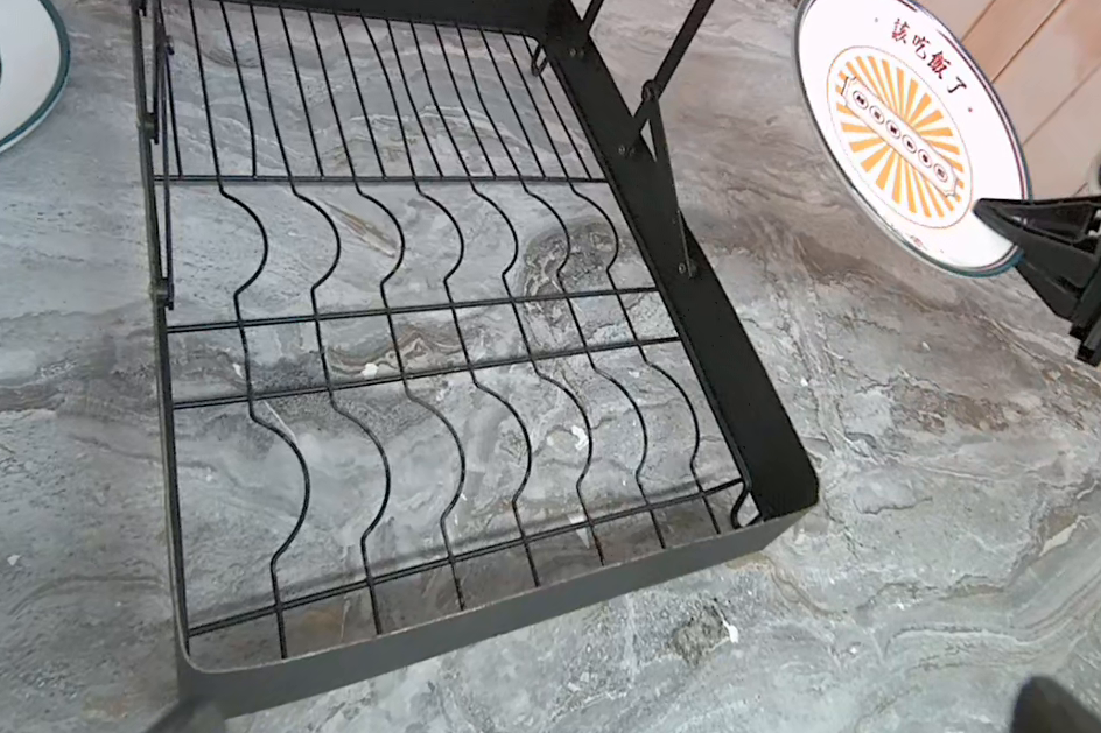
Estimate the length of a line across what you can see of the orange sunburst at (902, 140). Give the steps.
Real span ≈ 11.3 cm
Endpoints: (844, 63), (957, 213)
Apparent span = √((957 - 844)² + (213 - 63)²) = 188 px
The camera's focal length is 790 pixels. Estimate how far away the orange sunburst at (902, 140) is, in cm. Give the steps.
Depth = focal length × real span / apparent span = 790 × 11.3 / 188 = 47.5 cm
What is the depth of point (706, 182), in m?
0.628
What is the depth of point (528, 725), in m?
0.340
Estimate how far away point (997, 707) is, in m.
0.443
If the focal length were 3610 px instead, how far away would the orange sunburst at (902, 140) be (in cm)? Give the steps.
Depth = focal length × real span / apparent span = 3610 × 11.3 / 188 = 217.0 cm
